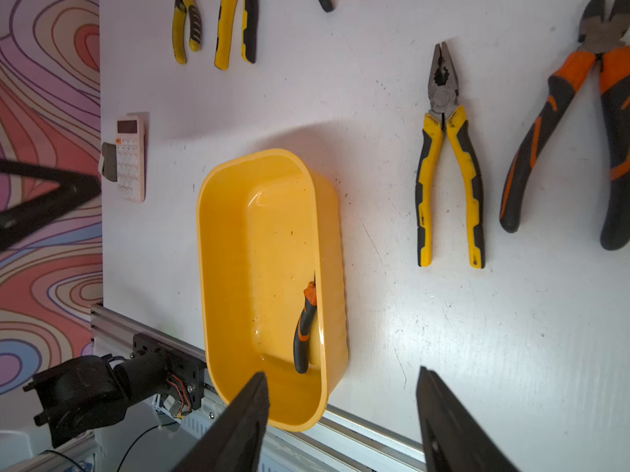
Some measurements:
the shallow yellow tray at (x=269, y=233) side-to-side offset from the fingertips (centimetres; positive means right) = -10.4
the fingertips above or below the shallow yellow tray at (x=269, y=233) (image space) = below
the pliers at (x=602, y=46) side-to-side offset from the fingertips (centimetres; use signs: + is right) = 16.6
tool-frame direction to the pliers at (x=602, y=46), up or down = up
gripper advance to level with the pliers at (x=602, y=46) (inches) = 5.8
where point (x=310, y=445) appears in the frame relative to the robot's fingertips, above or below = below
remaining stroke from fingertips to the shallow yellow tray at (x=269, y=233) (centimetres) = 23.7
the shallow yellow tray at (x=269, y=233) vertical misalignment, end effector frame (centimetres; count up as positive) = -5.9
